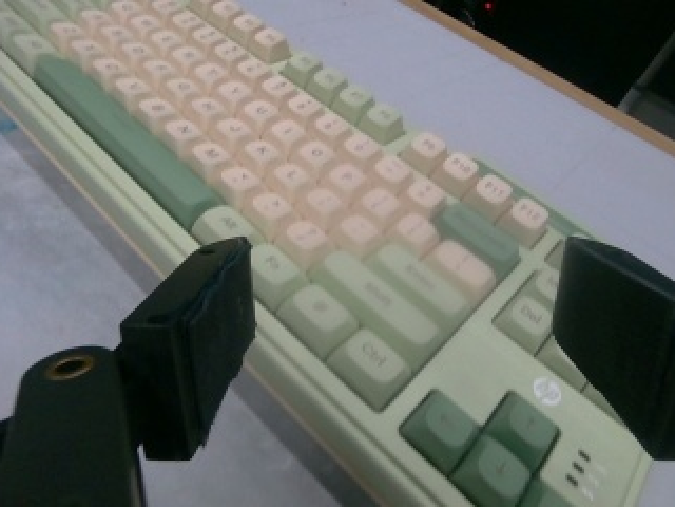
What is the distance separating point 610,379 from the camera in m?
0.081

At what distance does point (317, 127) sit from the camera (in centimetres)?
21.3

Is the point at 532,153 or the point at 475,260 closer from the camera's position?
the point at 475,260

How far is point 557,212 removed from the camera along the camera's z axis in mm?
213

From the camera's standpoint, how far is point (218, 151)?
0.193m

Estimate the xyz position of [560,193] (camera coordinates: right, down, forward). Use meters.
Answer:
(0.143, -0.039, 0.285)

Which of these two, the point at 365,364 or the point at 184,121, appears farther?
the point at 184,121

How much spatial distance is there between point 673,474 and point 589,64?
166.7cm

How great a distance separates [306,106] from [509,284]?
4.93 inches

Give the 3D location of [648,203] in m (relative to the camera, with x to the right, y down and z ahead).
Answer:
(0.214, -0.034, 0.299)

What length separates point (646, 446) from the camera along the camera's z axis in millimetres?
73

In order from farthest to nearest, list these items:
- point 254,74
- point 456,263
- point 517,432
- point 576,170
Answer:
point 576,170
point 254,74
point 456,263
point 517,432

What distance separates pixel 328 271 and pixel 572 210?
0.624 ft

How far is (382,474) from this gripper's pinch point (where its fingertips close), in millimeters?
57

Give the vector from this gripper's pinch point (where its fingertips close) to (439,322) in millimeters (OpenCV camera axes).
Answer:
(19, 15, 46)

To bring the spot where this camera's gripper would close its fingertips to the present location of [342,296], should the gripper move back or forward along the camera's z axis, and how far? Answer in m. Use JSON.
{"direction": "forward", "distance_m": 0.047}

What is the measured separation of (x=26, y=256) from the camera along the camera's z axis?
17.5 cm

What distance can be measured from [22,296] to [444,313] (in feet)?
0.478

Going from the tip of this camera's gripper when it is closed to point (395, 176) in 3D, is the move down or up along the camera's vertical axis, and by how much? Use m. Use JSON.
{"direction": "up", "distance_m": 0.042}

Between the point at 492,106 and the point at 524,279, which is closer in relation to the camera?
the point at 524,279

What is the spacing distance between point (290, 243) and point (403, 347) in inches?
2.16

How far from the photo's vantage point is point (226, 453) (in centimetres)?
14.2

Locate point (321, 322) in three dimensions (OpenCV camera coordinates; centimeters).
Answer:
(-0.5, 2.2, 14.7)

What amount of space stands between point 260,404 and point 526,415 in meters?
0.085

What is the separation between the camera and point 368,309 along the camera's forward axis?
15.4 centimetres

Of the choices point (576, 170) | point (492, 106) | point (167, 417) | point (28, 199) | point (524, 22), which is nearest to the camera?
point (167, 417)

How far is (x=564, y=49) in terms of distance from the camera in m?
1.537
